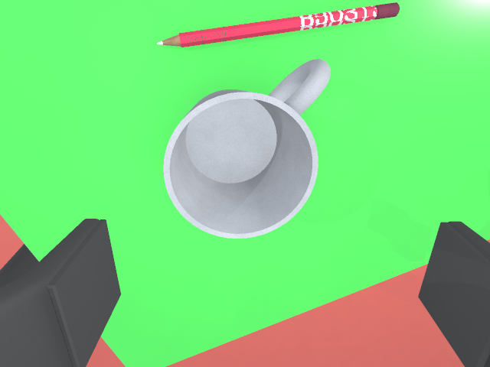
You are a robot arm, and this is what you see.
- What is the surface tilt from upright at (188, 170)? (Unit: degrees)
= 5
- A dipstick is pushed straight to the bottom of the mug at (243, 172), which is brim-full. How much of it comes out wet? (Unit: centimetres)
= 5.6
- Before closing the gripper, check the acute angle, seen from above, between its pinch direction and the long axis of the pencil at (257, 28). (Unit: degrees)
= 8
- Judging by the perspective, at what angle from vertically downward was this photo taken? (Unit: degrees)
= 24
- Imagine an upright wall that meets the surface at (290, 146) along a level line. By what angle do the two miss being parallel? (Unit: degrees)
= 5
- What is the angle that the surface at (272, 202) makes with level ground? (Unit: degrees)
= 85
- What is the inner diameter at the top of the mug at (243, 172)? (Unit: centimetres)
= 6.8
